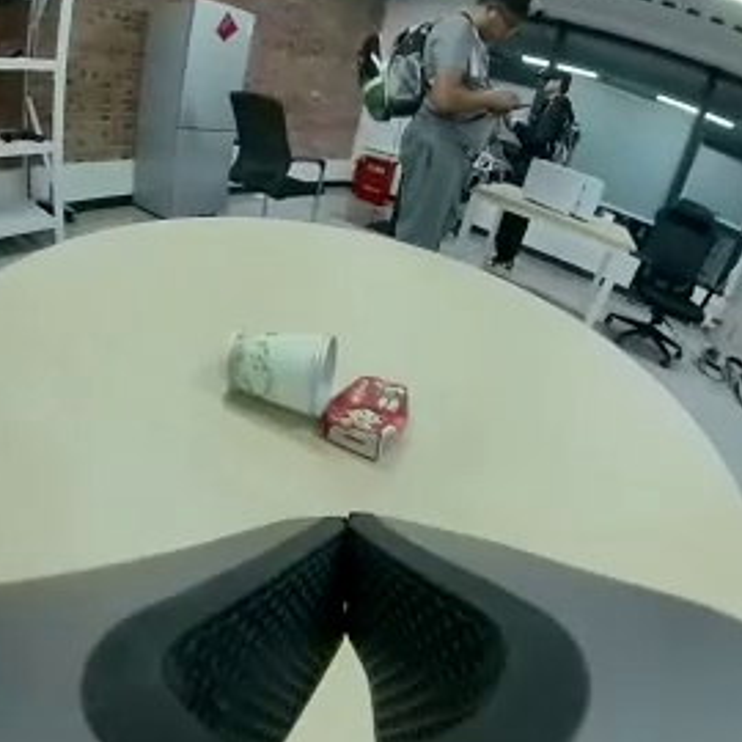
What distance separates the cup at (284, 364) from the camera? Roughly 0.346 m.
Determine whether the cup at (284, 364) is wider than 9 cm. no
